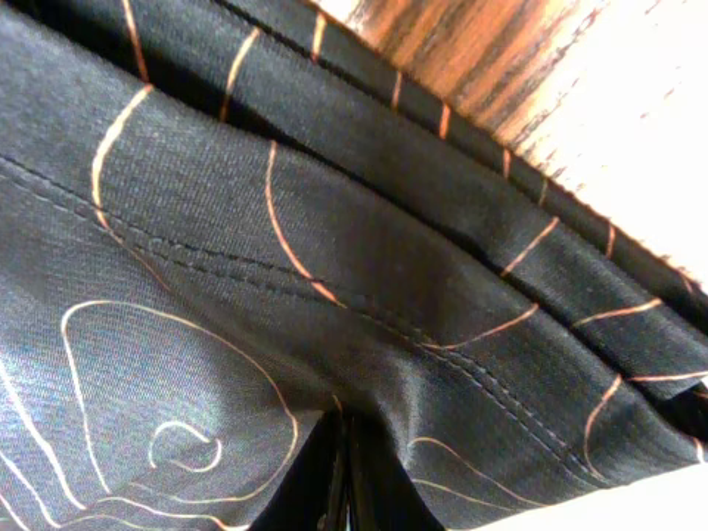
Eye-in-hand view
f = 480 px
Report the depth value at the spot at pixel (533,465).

Around 9.8 cm.

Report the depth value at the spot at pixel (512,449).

Around 9.6 cm.

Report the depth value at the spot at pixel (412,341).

Around 8.4 cm.

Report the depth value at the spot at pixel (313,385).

Around 9.4 cm.

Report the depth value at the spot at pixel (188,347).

Around 9.1 cm.

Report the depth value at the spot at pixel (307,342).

Around 8.5 cm.

